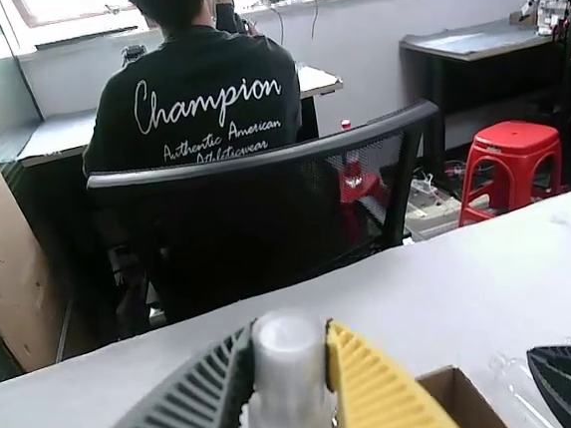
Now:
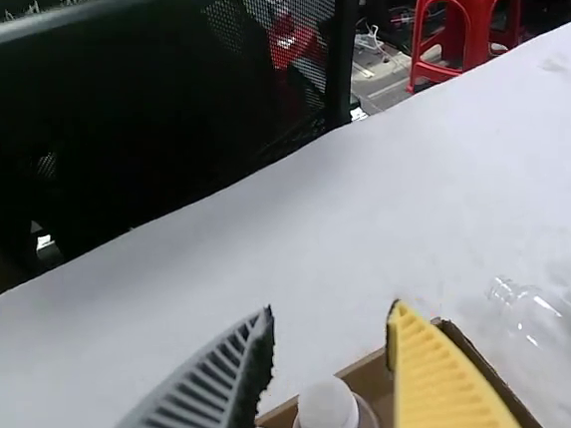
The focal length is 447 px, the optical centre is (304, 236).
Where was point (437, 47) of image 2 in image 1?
[486, 196]
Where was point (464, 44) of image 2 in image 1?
[509, 196]
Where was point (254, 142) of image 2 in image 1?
[326, 252]
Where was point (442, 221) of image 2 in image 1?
[463, 317]
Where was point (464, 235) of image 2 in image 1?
[478, 327]
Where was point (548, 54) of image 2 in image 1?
[556, 209]
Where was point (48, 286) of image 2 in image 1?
[177, 333]
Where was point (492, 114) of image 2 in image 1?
[508, 247]
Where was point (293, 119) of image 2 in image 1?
[356, 239]
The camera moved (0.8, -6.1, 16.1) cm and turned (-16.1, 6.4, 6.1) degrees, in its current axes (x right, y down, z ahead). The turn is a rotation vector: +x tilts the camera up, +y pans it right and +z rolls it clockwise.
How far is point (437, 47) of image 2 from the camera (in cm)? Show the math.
Match in image 1: (486, 196)
Lens distortion: small
With the camera's turn undone = (486, 196) rotated by (16.1, -6.4, -6.1) degrees = (429, 49)
Shift in x = 429 - 437 = -8 px, too small to triangulate
Depth by eye ≈ 177.8 cm
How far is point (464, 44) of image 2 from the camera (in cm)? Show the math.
Match in image 1: (509, 196)
Lens distortion: small
With the camera's turn undone = (509, 196) rotated by (16.1, -6.4, -6.1) degrees = (451, 47)
Shift in x = 451 - 464 = -13 px
Pixels from centre = 451 - 304 = 147 px
Depth = (focal length · move right - pixels from centre · move ahead) / shift = (447 · 0.8 - 147 · 16.1) / (-13) = (357.6 - 2366.7) / (-13) = -2009.1 / (-13) = 154.5 cm
